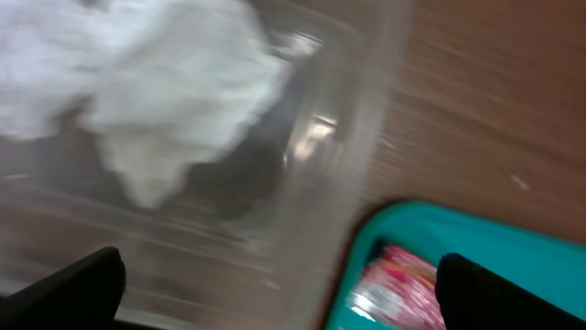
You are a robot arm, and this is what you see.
Which horizontal side of the robot's hand does the red snack wrapper at pixel (391,298) occupy in the photo?
Answer: right
Based on the image, should the gripper go left or right to retreat from the teal tray at pixel (553,265)?
Answer: left
